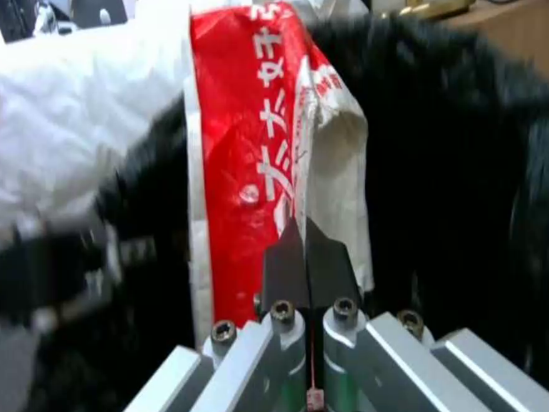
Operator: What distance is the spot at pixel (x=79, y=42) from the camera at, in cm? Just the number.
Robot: 56.5
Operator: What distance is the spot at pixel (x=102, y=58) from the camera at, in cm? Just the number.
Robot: 56.9
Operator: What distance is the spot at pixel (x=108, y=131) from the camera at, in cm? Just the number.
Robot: 57.5
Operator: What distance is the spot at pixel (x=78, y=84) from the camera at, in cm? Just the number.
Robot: 55.1
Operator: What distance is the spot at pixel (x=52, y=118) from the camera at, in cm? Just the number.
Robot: 53.6
